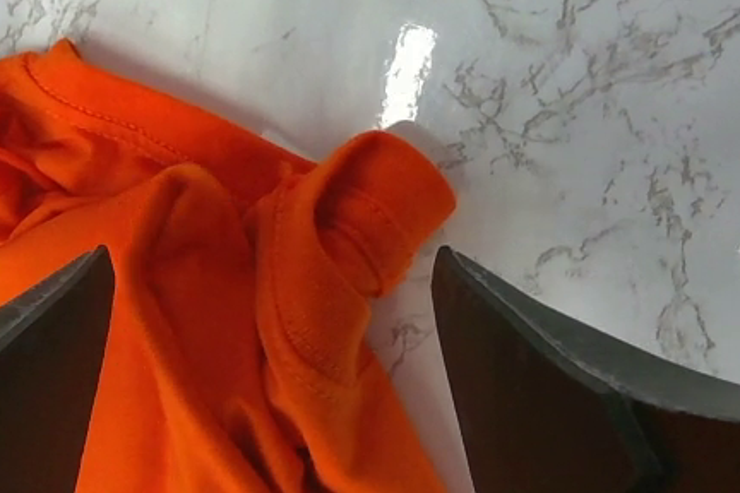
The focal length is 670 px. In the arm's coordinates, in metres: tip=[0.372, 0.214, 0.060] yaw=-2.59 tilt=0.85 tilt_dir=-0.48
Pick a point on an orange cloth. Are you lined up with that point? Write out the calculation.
Orange cloth: at (254, 452)
Spot straight below the gripper: (282, 263)
Error right in the picture ~ -0.007 m
Error up in the picture ~ -0.048 m
Picture right, in the arm's axes = (cos(yaw), sin(yaw)) = (cos(-2.59), sin(-2.59)) = (-0.852, -0.524)
Picture up, in the arm's axes = (-sin(yaw), cos(yaw)) = (0.524, -0.852)
Move = error right * picture right + error up * picture up = -0.007 * (-0.852, -0.524) + (-0.048) * (0.524, -0.852) = (-0.019, 0.045) m
New position = tip + move = (0.372, 0.214) + (-0.019, 0.045) = (0.353, 0.259) m
Length of the move = sqrt((-0.019)**2 + 0.045**2) = 0.049 m
Lined up (within 0.02 m)? 0.049 >= 0.02, so no
